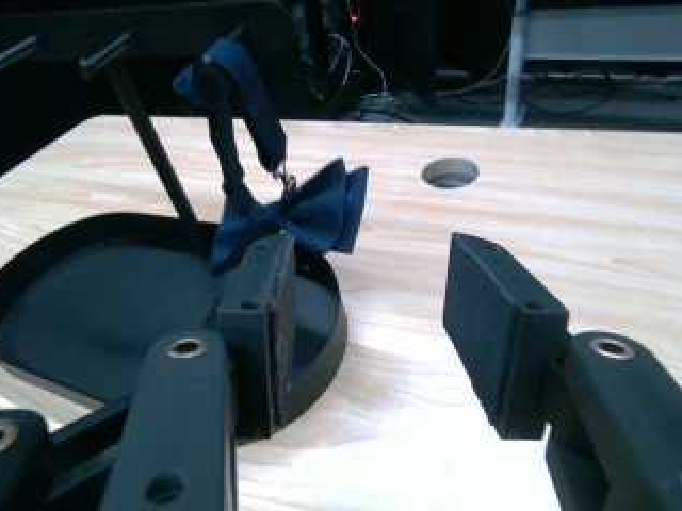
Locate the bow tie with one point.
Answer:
(295, 220)

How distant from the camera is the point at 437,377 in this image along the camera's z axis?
26.8 centimetres

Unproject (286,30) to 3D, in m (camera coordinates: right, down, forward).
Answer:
(-0.026, -0.107, 0.218)

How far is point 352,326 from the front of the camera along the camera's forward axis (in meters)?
0.30

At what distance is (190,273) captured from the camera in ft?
1.21

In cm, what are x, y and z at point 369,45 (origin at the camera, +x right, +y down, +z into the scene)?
(11.5, -84.4, 185.7)

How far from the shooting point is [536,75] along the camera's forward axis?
6.034 feet

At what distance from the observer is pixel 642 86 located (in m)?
1.70

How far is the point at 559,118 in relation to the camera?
163.3 cm

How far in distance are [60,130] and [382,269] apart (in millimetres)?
1244

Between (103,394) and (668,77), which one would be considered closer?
(103,394)

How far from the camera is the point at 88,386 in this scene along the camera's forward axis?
305 millimetres

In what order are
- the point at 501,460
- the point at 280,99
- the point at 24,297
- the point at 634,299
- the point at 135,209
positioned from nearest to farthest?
the point at 501,460
the point at 634,299
the point at 24,297
the point at 135,209
the point at 280,99

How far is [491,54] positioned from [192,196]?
5.632 ft

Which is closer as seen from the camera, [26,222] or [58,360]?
[58,360]

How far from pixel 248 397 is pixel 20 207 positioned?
0.56 metres

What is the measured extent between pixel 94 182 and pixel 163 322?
0.904ft

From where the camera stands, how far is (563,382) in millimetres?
69
